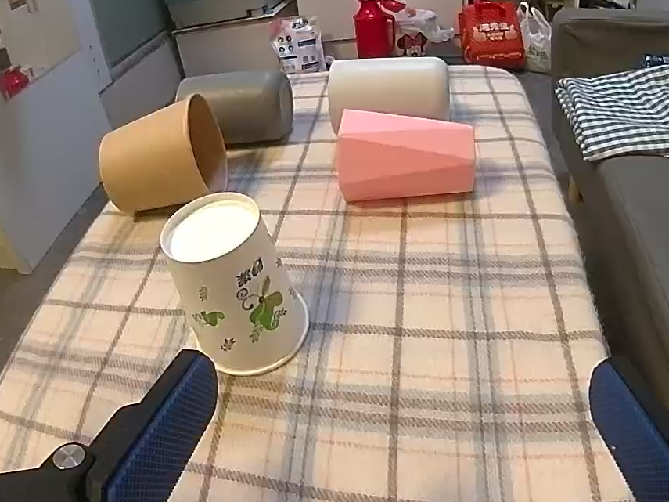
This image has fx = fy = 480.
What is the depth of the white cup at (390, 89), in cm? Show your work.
Real span ~ 10.4 cm
Edges: (328, 96), (449, 84)
Span in the image = sqrt((449 - 328)**2 + (96 - 84)**2) = 122 px
Distance from the camera = focal length * real span / span in the image = 480 * 10.4 / 122 = 40.9 cm
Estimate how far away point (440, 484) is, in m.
0.198
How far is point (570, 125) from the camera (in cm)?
91.2
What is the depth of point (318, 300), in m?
0.293
